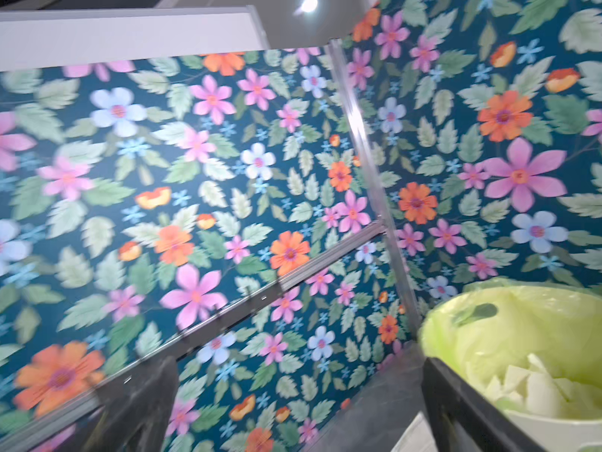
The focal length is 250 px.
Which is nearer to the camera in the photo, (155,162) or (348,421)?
(155,162)

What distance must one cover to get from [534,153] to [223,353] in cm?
76.6

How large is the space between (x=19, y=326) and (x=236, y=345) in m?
0.388

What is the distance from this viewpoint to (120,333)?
501 mm

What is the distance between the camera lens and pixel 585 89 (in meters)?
0.403

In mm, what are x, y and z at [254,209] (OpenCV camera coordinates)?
(-120, -39, 649)

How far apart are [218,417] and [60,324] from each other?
14.68 inches

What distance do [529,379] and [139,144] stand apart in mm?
836

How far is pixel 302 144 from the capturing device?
726 mm

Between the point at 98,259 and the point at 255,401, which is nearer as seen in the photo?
the point at 98,259

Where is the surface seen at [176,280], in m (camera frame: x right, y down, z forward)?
(-0.271, 0.111, 0.554)

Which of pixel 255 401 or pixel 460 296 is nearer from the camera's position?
pixel 460 296

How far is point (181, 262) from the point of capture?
56.1 cm

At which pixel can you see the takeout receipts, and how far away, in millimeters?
(534,387), 408 millimeters

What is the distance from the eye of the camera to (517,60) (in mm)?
455

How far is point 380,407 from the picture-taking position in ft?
2.233

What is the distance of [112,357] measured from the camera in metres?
0.492

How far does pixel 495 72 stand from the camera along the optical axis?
485mm
